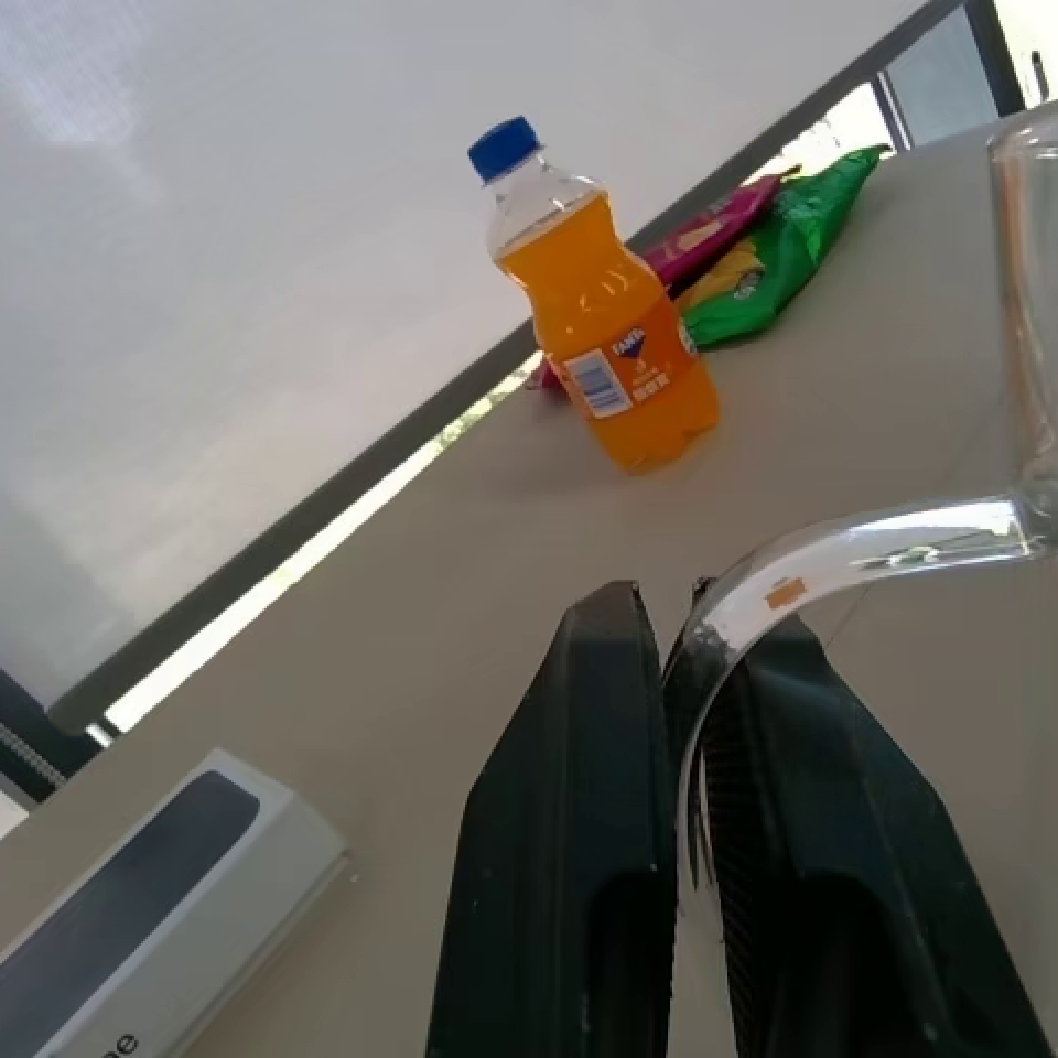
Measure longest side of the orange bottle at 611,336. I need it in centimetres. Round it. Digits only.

16

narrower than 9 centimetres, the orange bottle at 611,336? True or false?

True

